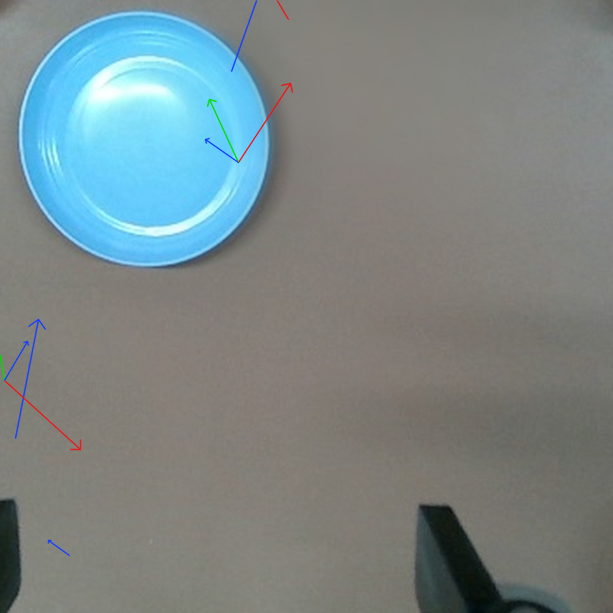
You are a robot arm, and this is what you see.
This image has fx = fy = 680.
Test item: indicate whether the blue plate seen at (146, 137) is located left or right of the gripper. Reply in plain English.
Pretty sure it's left.
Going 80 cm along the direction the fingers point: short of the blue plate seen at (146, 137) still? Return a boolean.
false
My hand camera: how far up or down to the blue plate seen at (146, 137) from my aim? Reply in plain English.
It's 12.5 cm up.
